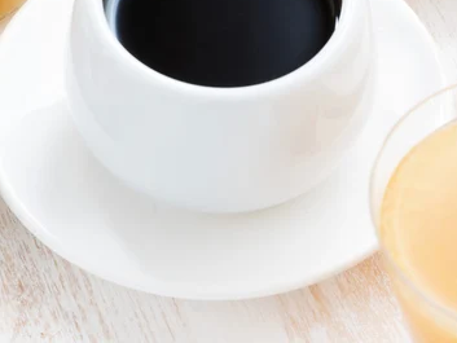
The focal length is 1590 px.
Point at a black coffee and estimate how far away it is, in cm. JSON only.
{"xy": [223, 5], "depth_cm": 41.6}
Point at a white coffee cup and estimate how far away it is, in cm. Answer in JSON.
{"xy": [214, 118], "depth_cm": 38.7}
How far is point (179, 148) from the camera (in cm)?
39.4
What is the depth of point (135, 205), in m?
0.42
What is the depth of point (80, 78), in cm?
40.6
